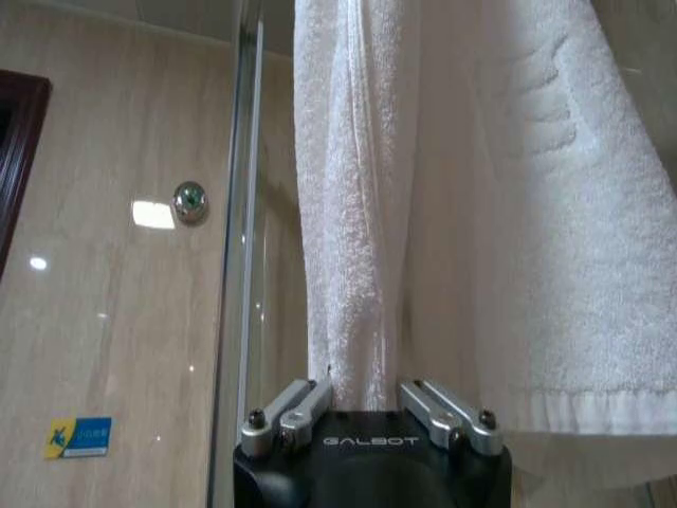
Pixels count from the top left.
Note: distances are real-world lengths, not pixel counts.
I'd like to know the distance between the spot at pixel x=244, y=87 and the spot at pixel x=78, y=250.
roughly 593 mm
hey which is further back, the spot at pixel x=279, y=373 or the spot at pixel x=122, y=30
the spot at pixel x=122, y=30
I'm trying to figure out if the spot at pixel x=244, y=87 or the spot at pixel x=78, y=250 is closer to the camera. Which?
the spot at pixel x=244, y=87
